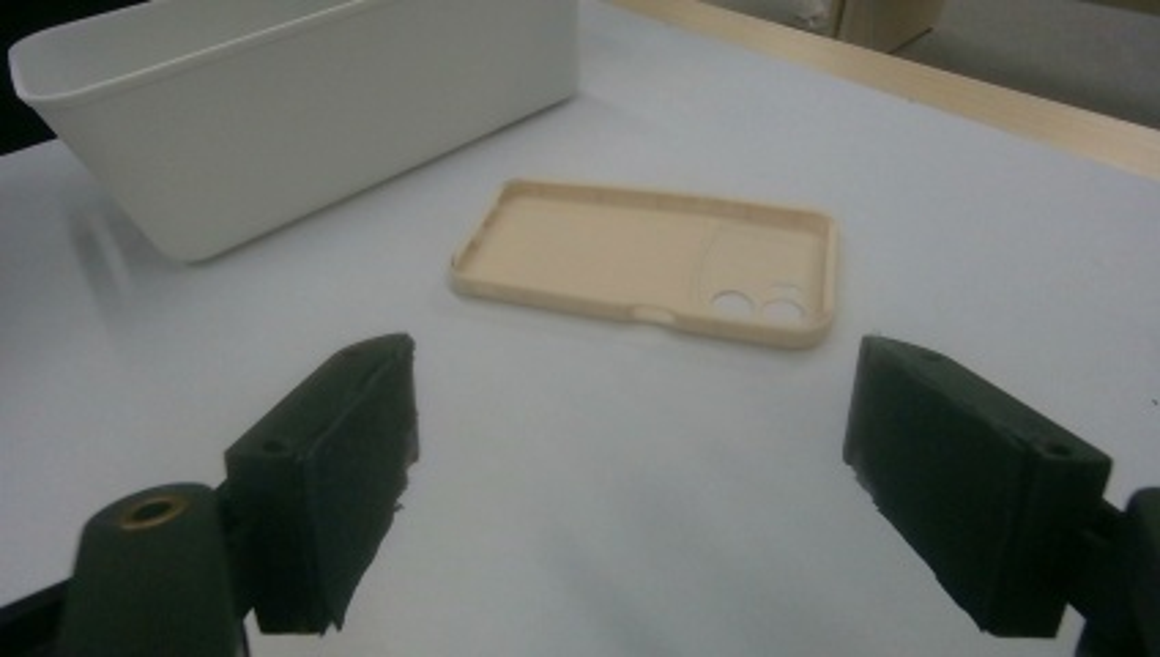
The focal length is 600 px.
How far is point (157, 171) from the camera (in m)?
0.264
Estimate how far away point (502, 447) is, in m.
0.217
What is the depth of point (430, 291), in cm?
27.6
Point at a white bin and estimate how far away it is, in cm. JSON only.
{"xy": [299, 94], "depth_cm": 28.1}
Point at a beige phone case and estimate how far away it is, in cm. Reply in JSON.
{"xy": [655, 255], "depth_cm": 27.9}
